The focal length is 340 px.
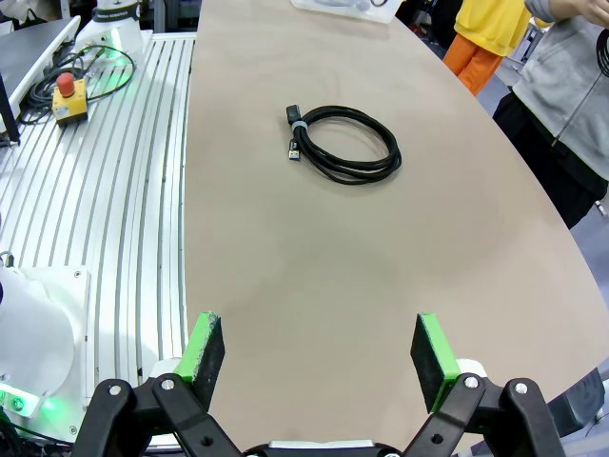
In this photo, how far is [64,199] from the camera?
0.482 metres

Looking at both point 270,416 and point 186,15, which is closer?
point 270,416

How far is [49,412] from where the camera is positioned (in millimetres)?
292

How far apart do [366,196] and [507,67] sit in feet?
14.387

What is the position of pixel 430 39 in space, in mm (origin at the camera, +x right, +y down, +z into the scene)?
(1361, -2171, 3194)

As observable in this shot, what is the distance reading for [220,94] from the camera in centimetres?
47.4

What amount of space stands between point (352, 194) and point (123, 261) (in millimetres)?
332

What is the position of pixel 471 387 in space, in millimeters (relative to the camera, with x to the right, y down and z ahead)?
(51, 46, 91)

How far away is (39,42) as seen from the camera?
0.660 meters

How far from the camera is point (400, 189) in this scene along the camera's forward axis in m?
0.429

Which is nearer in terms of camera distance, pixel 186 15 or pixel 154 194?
pixel 154 194

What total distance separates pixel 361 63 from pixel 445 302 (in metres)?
0.510

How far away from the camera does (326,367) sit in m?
0.281

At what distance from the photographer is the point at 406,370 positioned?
0.958 ft

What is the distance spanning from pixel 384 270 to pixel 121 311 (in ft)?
1.111

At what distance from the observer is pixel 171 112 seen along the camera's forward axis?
652mm

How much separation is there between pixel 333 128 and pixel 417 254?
0.220 m

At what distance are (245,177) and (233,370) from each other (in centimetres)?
21.6

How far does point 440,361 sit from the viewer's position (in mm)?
106

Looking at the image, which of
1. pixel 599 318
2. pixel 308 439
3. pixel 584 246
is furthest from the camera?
pixel 584 246

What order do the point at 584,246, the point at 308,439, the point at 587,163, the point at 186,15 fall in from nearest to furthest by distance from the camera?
1. the point at 308,439
2. the point at 587,163
3. the point at 186,15
4. the point at 584,246

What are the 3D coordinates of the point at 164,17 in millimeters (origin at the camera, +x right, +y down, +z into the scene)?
(-803, -1235, 1547)
